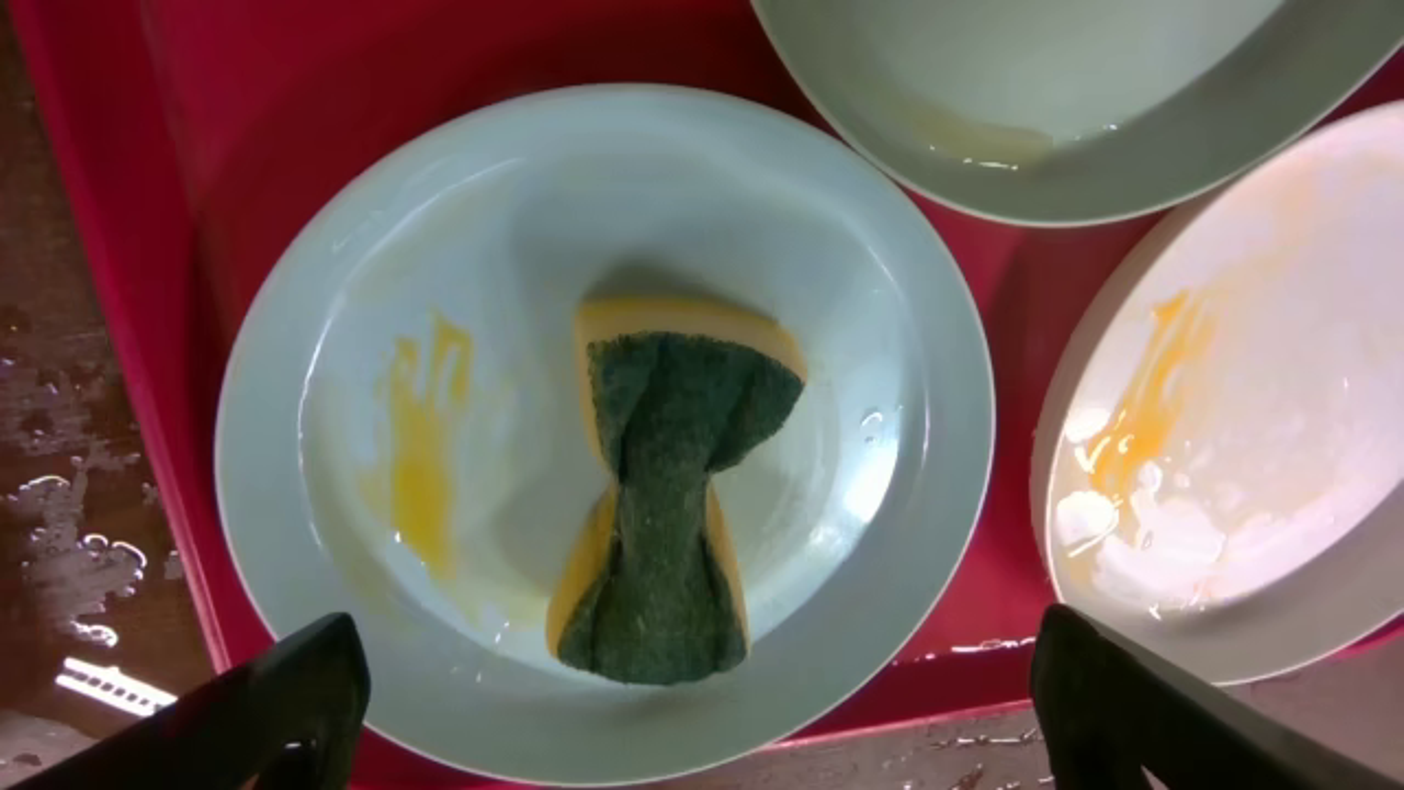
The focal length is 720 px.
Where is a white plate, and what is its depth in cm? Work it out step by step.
Location: (626, 187)
Endpoints: (218, 434), (990, 434)
Size in pixels = 990 - 218 = 772 px
Physical size ≈ 18.6 cm
Depth = focal length · physical size / size in pixels = 720 · 18.6 / 772 = 17.3 cm
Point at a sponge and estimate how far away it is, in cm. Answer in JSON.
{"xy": [689, 365], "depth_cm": 15.3}
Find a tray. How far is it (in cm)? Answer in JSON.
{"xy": [222, 106], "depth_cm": 14.6}
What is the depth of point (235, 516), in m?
0.161
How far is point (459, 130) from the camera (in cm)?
14.0
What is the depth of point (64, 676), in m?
0.185
